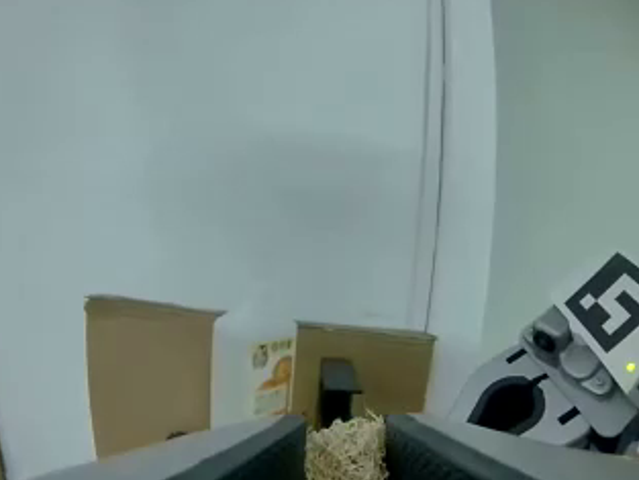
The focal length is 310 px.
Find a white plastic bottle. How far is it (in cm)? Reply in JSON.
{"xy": [252, 378], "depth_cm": 34.4}
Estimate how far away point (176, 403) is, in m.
0.459
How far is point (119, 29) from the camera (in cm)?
47.9
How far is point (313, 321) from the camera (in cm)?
49.7
